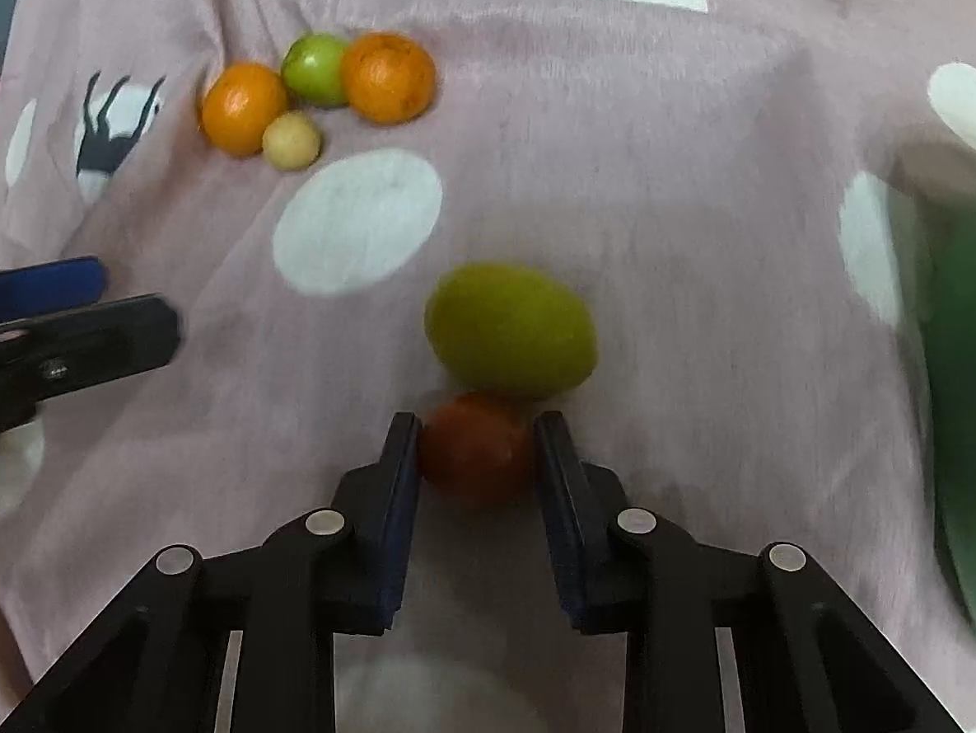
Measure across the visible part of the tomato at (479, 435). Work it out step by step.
Real size ≈ 2.5 cm
Opposite edges: (465, 502), (489, 395)
Size in pixels = √((489 - 465)² + (502 - 395)²) = 110 px
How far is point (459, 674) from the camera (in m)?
0.093
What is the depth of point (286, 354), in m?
0.157
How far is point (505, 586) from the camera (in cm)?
10.6
